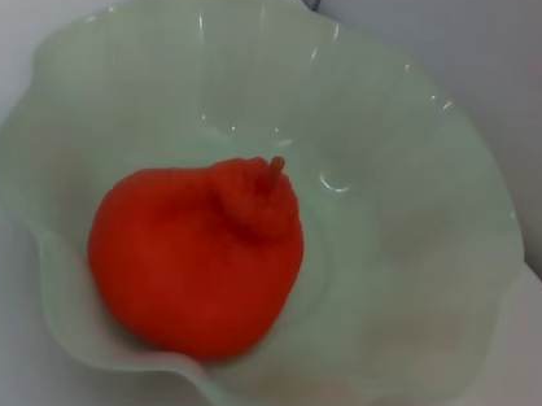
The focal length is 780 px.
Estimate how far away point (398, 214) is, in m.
0.368
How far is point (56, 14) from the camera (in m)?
0.429
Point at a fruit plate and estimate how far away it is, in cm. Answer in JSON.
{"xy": [171, 79], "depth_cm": 37.5}
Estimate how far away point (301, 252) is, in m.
0.321
